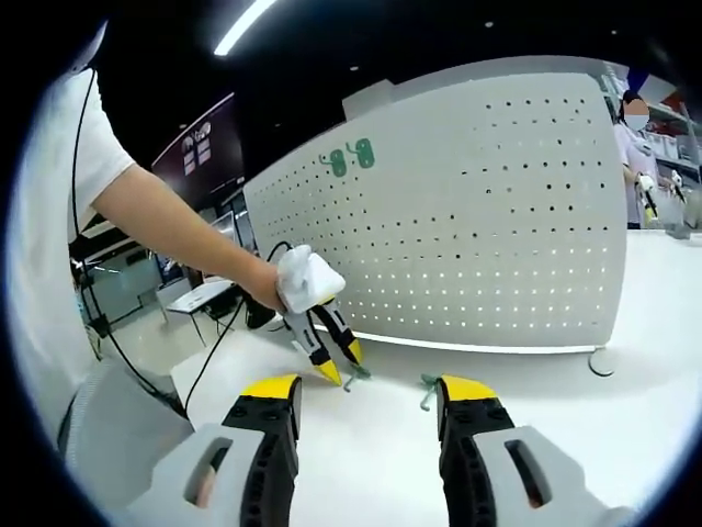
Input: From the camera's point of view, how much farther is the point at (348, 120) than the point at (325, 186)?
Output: 2.266 meters
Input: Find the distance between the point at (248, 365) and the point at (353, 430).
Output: 0.295 meters
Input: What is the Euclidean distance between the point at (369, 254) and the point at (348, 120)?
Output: 3.012 meters
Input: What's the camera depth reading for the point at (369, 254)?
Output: 0.363 meters
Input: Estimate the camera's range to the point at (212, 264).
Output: 0.260 meters
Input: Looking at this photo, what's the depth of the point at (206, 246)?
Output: 0.248 meters
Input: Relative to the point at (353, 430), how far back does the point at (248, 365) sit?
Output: 0.184 meters
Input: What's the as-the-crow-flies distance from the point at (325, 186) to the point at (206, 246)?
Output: 0.209 meters
